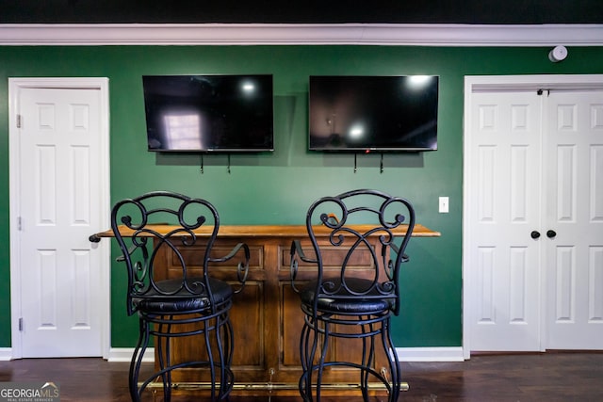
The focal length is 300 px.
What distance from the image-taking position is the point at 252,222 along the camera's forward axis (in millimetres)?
2398

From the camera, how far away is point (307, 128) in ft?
7.82

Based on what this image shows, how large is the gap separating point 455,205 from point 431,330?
1025 mm

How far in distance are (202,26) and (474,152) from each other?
93.4 inches

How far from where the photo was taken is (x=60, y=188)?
7.84 ft

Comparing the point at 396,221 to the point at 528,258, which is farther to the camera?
the point at 528,258

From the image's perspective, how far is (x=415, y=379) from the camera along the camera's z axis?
2.13m

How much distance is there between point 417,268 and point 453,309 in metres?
0.44

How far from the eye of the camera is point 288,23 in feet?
7.48

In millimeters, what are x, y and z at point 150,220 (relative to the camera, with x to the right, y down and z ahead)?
(-1212, 159, 2402)

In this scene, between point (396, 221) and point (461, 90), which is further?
point (461, 90)

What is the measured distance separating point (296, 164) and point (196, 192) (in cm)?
83

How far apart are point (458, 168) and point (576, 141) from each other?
1.01m

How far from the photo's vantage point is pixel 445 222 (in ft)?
7.93

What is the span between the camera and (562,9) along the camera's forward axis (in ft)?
7.03

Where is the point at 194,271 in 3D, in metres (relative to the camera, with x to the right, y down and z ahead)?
(-0.67, 0.44, 1.87)

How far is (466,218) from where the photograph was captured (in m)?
2.41

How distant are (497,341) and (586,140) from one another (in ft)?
5.90

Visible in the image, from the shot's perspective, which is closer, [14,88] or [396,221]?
[396,221]

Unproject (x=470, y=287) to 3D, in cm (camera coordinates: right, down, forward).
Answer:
(137, 70, 243)

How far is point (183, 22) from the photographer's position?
2283 mm
